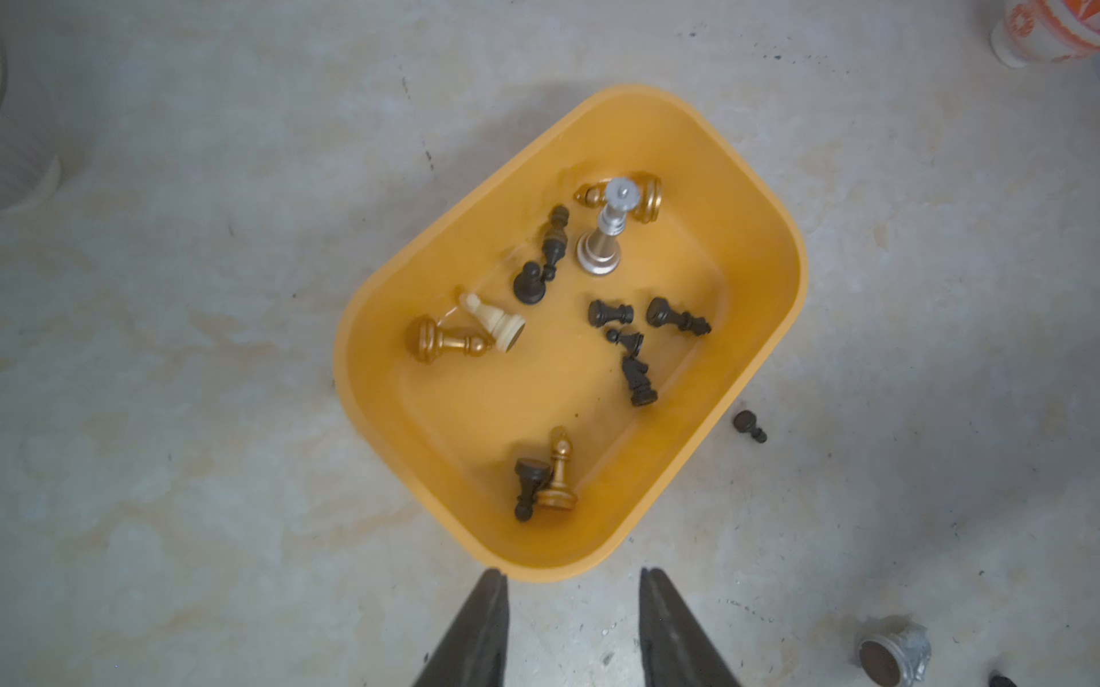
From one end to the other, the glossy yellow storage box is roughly 24.2 cm.
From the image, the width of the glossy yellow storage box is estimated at 16.3 cm.
